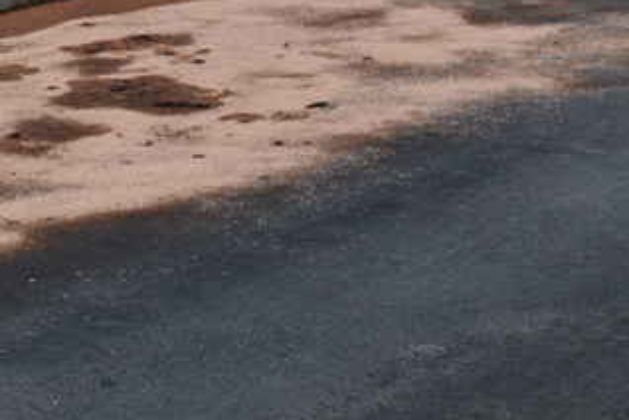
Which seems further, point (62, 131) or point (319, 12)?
point (319, 12)

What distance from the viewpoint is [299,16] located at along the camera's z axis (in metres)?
10.2

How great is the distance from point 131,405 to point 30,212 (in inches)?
68.7

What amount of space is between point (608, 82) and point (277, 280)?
299 cm

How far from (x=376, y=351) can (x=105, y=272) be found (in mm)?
1107

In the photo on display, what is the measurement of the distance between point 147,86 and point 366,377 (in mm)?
3372

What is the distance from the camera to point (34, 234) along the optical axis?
6826mm

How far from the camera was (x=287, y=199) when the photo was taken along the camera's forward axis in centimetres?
723

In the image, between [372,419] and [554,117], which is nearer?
[372,419]

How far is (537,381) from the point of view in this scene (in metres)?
5.64

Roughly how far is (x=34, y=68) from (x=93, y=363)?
11.8 feet

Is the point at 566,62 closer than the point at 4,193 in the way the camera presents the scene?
No

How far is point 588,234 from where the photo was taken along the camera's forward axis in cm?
689

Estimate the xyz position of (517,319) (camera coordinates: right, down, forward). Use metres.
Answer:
(0.63, 0.34, 6.10)

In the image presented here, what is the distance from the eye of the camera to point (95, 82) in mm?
8835

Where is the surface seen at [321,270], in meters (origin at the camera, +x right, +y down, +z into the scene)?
(0.02, 0.20, 6.53)

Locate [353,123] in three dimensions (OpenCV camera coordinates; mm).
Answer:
(161, -360, 8189)

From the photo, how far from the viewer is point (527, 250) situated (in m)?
6.74

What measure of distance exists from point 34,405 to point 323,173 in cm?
233

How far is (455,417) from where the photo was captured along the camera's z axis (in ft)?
17.7

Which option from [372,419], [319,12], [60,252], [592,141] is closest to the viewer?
[372,419]

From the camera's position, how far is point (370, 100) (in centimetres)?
856

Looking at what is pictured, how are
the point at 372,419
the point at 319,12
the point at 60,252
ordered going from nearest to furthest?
1. the point at 372,419
2. the point at 60,252
3. the point at 319,12
